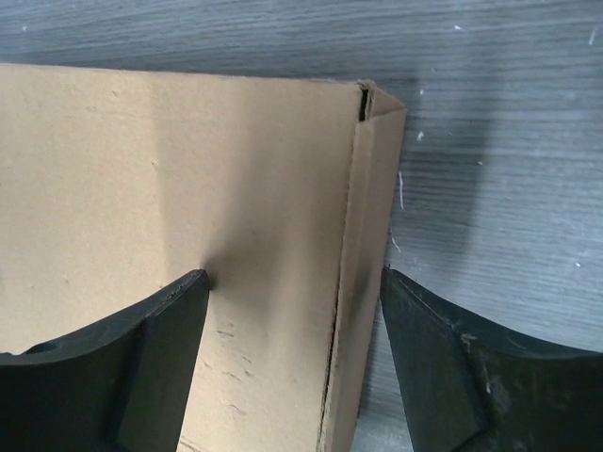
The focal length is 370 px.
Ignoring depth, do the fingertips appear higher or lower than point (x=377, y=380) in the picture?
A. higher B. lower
A. higher
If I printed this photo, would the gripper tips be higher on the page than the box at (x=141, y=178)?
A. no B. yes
A. no
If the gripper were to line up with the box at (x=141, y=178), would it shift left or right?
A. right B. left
B. left
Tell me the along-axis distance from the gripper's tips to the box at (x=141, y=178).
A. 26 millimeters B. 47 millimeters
A. 26 millimeters
